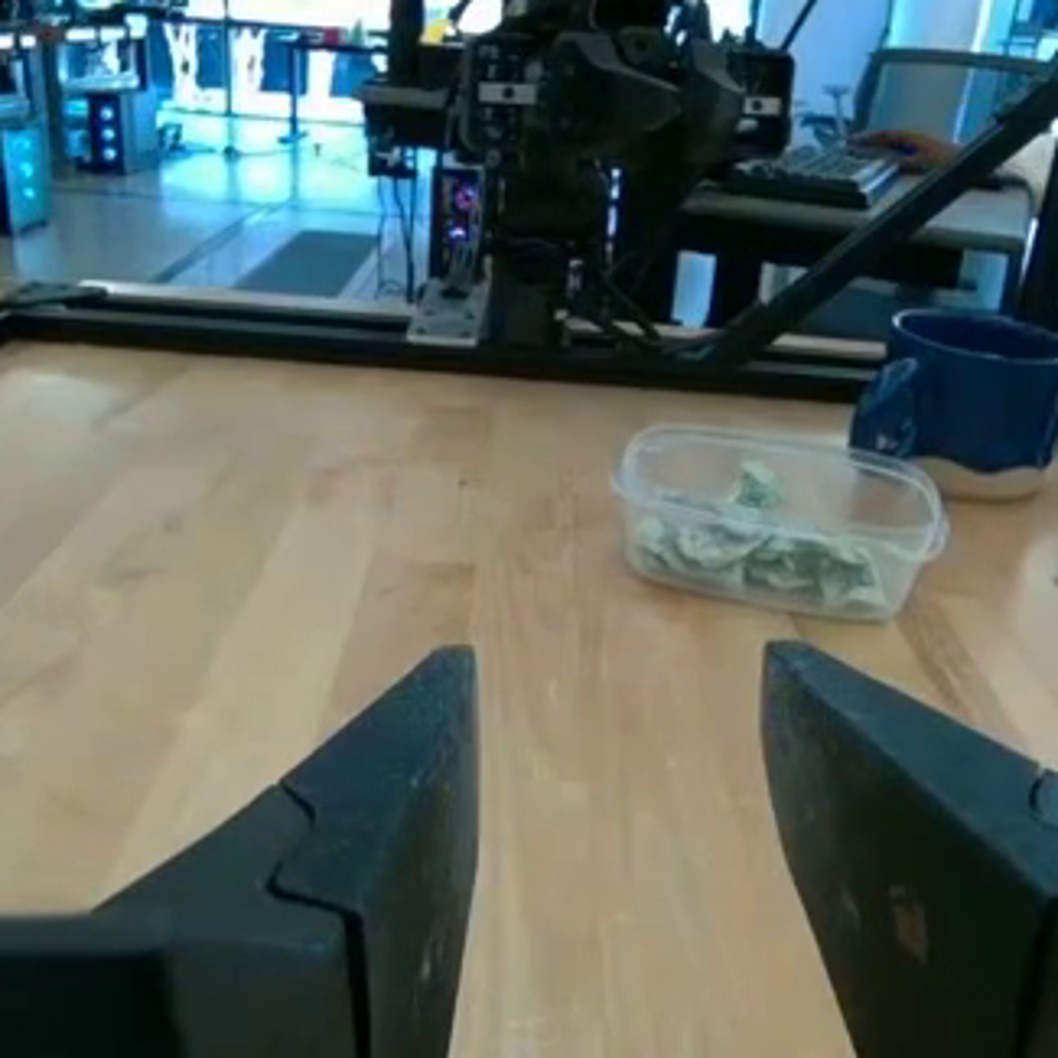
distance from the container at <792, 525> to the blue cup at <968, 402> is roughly 6 inches
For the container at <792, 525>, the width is 6 inches.
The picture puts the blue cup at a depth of 22 inches.
